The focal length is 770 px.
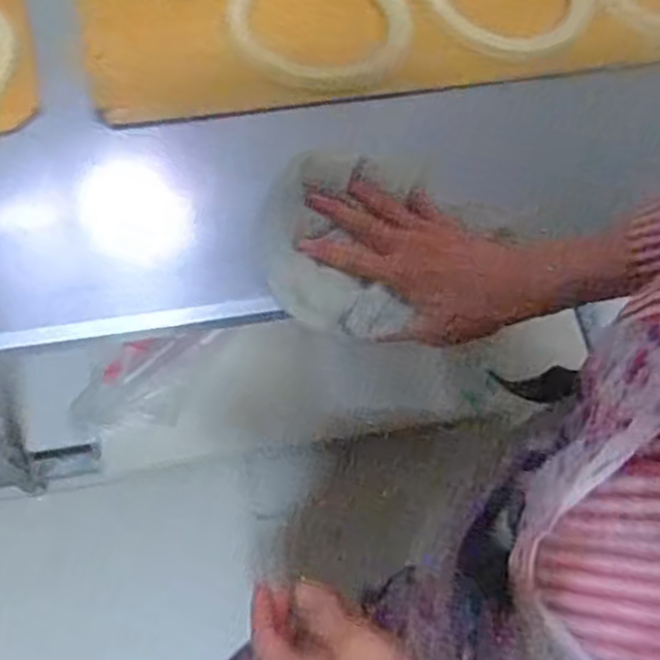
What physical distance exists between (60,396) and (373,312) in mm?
747

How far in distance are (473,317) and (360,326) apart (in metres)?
0.079

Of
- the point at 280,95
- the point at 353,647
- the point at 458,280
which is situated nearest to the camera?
the point at 353,647

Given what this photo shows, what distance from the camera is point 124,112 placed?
0.617 metres

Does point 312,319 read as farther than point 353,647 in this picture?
Yes

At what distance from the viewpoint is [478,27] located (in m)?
0.708

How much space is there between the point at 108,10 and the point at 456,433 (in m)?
0.885

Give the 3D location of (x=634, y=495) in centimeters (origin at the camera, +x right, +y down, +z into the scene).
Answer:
(10.7, 5.8, 30.6)

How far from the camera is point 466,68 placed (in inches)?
27.44

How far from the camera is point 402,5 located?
699 millimetres

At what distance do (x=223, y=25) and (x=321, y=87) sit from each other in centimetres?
10.5

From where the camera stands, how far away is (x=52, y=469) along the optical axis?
1.192 metres

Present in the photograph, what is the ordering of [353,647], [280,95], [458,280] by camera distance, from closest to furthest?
1. [353,647]
2. [458,280]
3. [280,95]

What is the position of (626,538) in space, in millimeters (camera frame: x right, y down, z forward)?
(105, 74, 310)

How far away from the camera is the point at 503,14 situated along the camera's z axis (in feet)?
2.337

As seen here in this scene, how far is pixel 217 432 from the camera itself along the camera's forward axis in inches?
49.62

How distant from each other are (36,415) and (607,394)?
39.05 inches

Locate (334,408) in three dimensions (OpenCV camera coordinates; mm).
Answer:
(-3, 120, 1274)

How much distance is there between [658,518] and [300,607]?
0.806 feet

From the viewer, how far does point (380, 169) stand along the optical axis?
0.625m

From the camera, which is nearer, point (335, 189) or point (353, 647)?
point (353, 647)

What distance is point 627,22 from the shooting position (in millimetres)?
747
